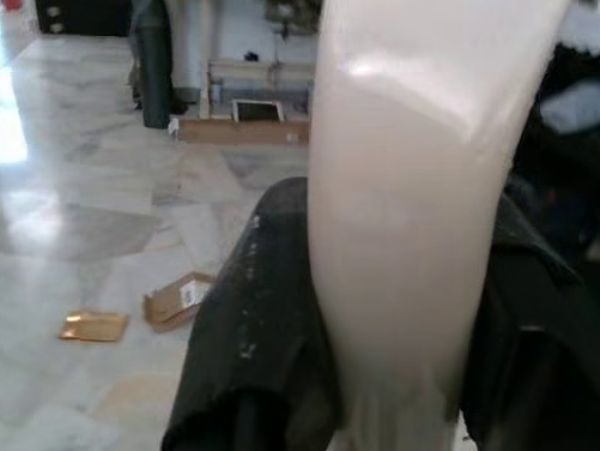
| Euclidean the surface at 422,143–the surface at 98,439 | 999mm |
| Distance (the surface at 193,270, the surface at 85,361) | 376mm |
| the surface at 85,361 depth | 1047mm |
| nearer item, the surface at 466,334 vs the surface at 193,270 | The surface at 466,334 |
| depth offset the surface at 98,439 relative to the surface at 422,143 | 827mm |
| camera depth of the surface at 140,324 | 1153mm |
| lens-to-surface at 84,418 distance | 944mm |
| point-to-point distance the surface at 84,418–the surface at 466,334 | 1037mm |
